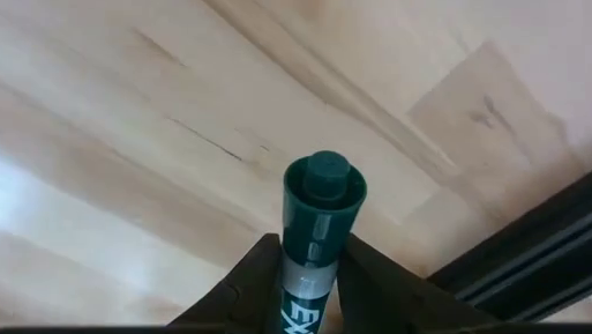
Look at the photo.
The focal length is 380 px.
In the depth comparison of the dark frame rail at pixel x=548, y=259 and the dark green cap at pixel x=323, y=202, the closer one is the dark green cap.
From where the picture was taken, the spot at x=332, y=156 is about 0.08 m away.
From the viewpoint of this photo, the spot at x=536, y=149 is 0.20 m away.
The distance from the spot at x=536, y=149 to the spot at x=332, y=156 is 0.16 m.
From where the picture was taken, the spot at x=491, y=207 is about 0.21 m away.
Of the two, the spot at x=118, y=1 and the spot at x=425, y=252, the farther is the spot at x=425, y=252.
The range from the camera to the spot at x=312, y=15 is 0.15 m.
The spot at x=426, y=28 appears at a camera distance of 0.15 m.
